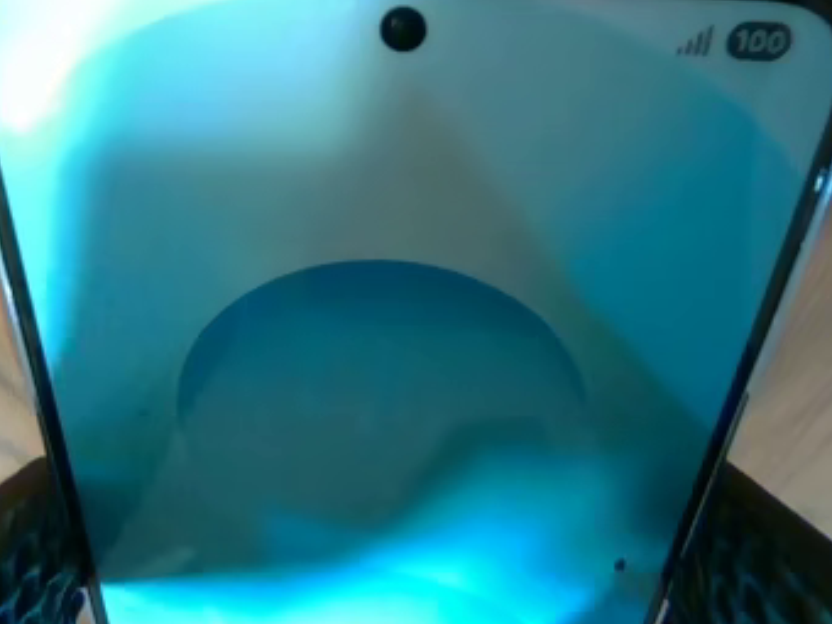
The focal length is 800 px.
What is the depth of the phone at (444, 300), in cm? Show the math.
Physical size ≈ 7.4 cm
Edge pixels: (6, 300), (779, 300)
Size in pixels = 779 − 6 = 773 px
Depth = focal length × physical size ÷ size in pixels = 800 × 7.4 ÷ 773 = 7.7 cm
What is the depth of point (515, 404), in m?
0.08
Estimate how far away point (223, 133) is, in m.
0.07
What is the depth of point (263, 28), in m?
0.06
